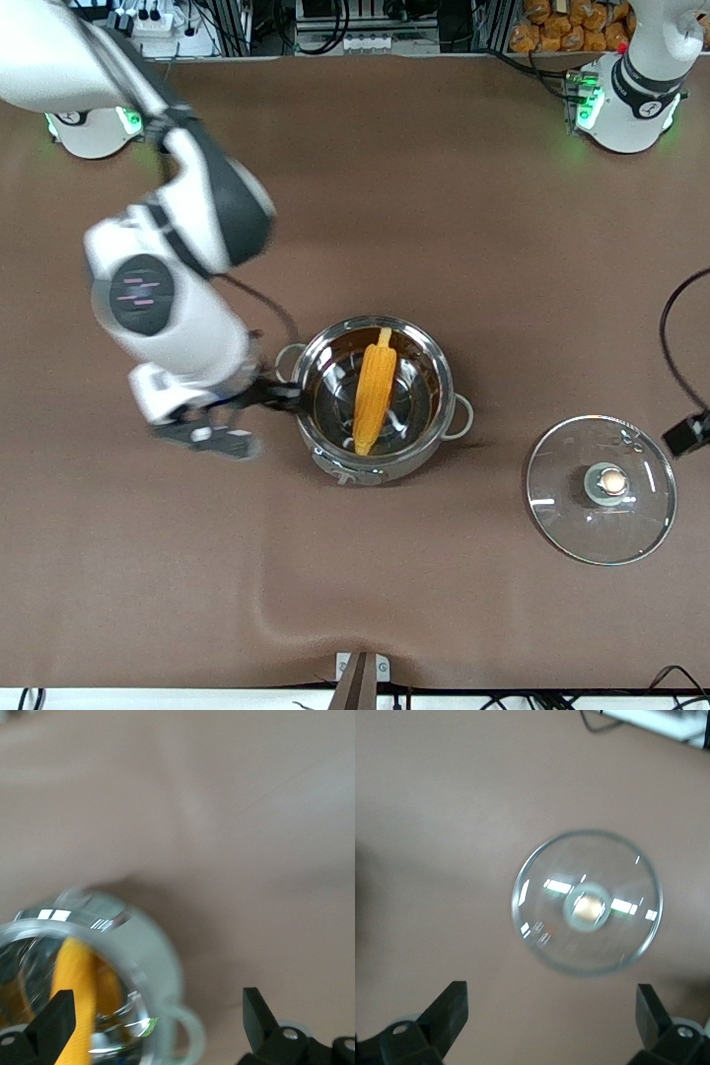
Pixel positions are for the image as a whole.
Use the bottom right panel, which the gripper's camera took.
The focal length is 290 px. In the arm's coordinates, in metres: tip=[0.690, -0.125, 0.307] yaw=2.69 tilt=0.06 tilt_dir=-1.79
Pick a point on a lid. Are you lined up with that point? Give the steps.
Lid: at (546, 932)
Going straight down, the gripper lands at: (567, 923)
Offset right in the picture ≈ -0.035 m
Offset up in the picture ≈ -0.014 m
Picture right, in the arm's axes = (cos(yaw), sin(yaw)) = (cos(2.69), sin(2.69)) = (-0.900, 0.436)
Picture up, in the arm's axes = (-sin(yaw), cos(yaw)) = (-0.436, -0.900)
Move = offset right × picture right + offset up × picture up = -0.035 × (-0.900, 0.436) + (-0.014) × (-0.436, -0.900) = (0.038, -0.003) m
Goal = tip + move = (0.690, -0.125) + (0.038, -0.003) = (0.728, -0.128) m
Length of the move = √(0.038² + (-0.003)²) = 0.038 m
Lined up (within 0.02 m)? 0.038 ≥ 0.02, so no
